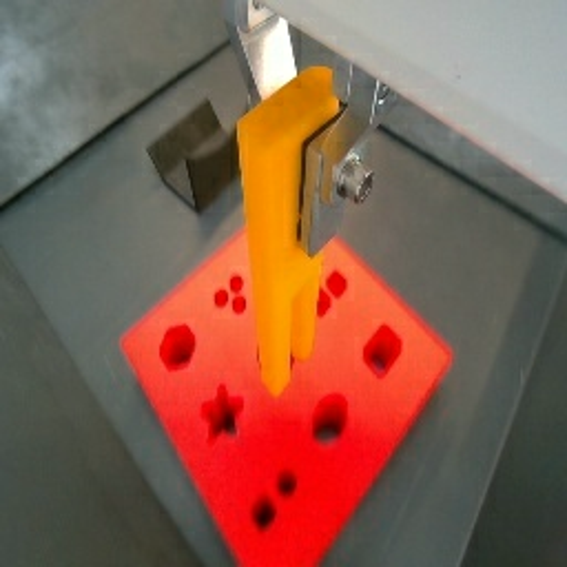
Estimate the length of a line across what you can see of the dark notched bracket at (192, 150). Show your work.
Physical size ≈ 11.1 cm
Opposite edges: (173, 126), (224, 188)
Apparent size = sqrt((224 - 173)^2 + (188 - 126)^2) = 80 px
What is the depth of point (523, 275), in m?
0.423
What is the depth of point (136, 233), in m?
0.470
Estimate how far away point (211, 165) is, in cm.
46.1
